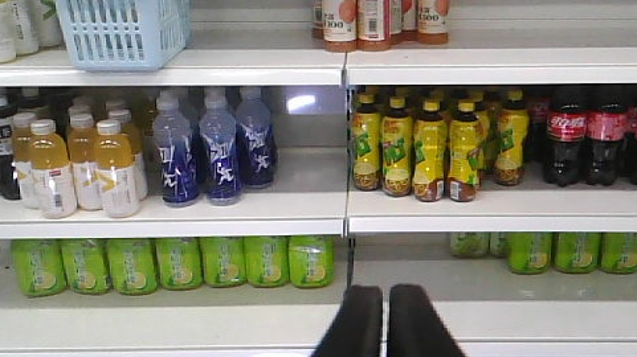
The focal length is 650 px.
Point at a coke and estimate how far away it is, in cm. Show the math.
Position in the image: (567, 110)
Endpoints: (547, 134), (583, 137)
Span in the image = sqrt((583 - 547)^2 + (137 - 134)^2) = 36 px
Actual span ≈ 6.2 cm
Distance from the camera = focal length * actual span / span in the image = 650 * 6.2 / 36 = 111.9 cm
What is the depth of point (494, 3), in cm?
146.4
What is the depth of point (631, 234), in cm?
127.0
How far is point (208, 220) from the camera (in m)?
1.264
